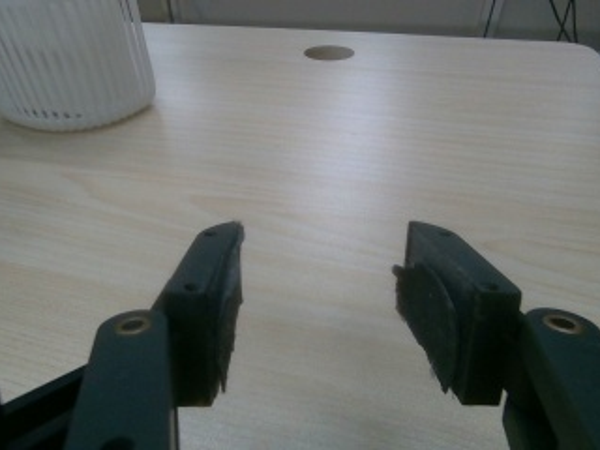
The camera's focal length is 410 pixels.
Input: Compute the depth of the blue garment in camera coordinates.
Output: not in frame
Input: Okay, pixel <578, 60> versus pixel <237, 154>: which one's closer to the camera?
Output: pixel <237, 154>
